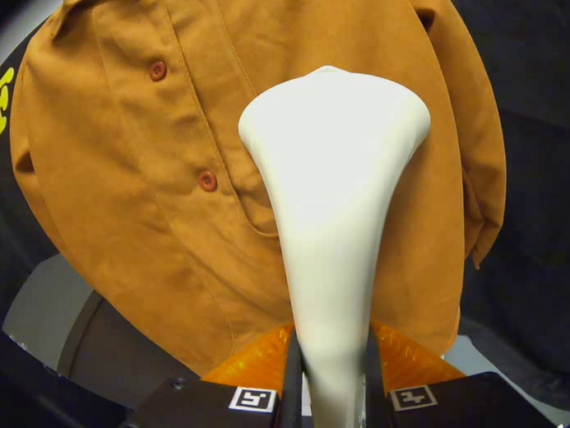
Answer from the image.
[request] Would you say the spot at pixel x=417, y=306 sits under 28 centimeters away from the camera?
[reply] Yes.
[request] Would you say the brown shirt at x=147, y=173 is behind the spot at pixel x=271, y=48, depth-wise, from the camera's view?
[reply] Yes.
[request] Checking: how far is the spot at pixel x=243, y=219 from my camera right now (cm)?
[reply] 19.0 centimeters.
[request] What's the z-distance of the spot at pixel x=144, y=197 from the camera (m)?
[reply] 0.194 meters.
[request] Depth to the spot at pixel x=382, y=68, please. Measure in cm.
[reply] 13.8 centimeters.
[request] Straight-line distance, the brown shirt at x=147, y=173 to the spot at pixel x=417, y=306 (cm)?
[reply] 25.8 centimeters.
